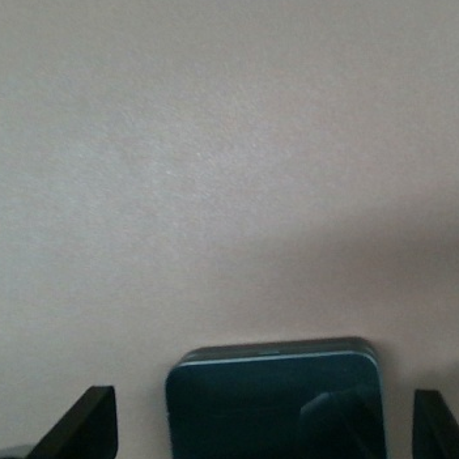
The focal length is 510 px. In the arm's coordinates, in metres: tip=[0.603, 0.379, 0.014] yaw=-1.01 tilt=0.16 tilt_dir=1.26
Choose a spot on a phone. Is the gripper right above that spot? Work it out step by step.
Phone: at (277, 438)
Going straight down, the gripper lands at: (272, 396)
Gap right in the image ≈ 0.001 m
Gap up in the image ≈ -0.015 m
Image right, in the arm's axes = (cos(yaw), sin(yaw)) = (cos(-1.01), sin(-1.01)) = (0.532, -0.847)
Image up, in the arm's axes = (-sin(yaw), cos(yaw)) = (0.847, 0.532)
Move = gap right × image right + gap up × image up = 0.001 × (0.532, -0.847) + (-0.015) × (0.847, 0.532) = (-0.012, -0.009) m
Target = tip + move = (0.603, 0.379) + (-0.012, -0.009) = (0.591, 0.370) m
Length of the move = √((-0.012)² + (-0.009)²) = 0.015 m
Lined up (within 0.02 m)? 0.015 < 0.02, so yes
